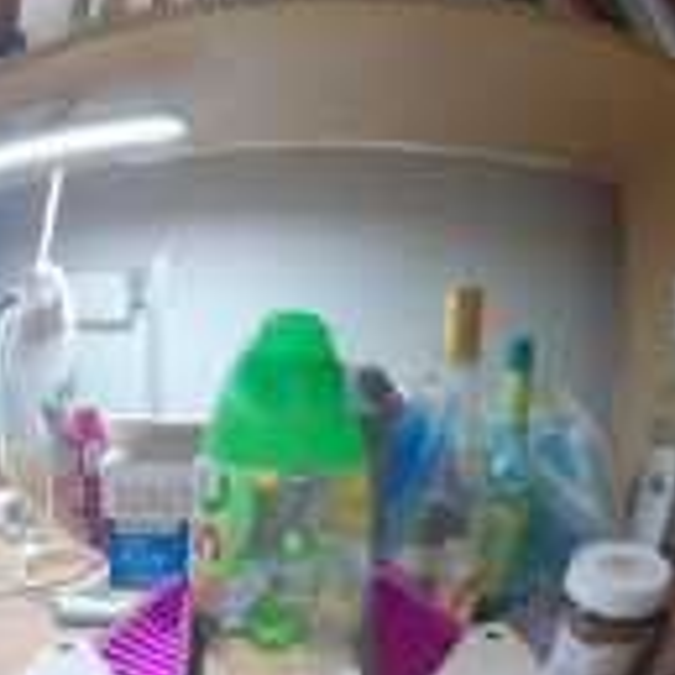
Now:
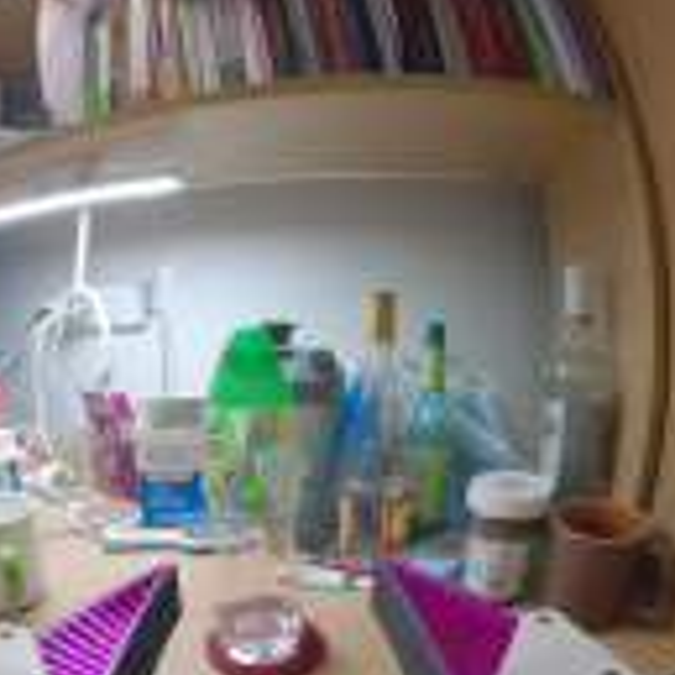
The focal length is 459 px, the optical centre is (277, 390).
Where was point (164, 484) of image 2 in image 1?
[139, 536]
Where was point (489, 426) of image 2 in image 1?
[576, 477]
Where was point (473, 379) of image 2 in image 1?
[563, 416]
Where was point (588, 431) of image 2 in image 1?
out of view
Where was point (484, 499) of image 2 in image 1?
[590, 588]
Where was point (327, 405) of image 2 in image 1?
[383, 448]
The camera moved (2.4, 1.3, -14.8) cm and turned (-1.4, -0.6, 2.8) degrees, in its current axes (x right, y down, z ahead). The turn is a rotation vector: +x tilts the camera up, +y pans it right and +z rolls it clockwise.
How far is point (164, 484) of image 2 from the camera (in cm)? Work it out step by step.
Match in image 1: (139, 536)
Lens distortion: too large to triangulate
Estimated depth: about 52.7 cm
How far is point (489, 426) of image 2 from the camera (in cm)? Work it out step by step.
Match in image 1: (576, 477)
Lens distortion: too large to triangulate
Estimated depth: about 46.0 cm
